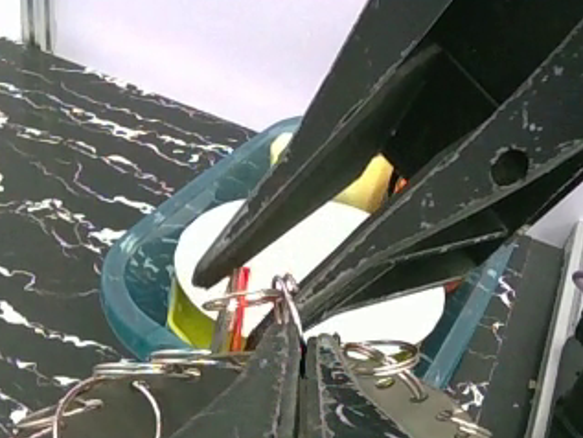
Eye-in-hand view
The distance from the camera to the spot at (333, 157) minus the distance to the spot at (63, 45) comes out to -31.0 inches.
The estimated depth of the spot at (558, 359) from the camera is 24.1 inches.
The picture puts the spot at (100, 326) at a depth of 22.1 inches.
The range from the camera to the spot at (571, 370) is 23.5 inches.
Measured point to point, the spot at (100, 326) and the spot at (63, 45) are 21.3 inches apart.
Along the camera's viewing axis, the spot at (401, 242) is 6.8 inches out.
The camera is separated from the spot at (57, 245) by 24.9 inches.
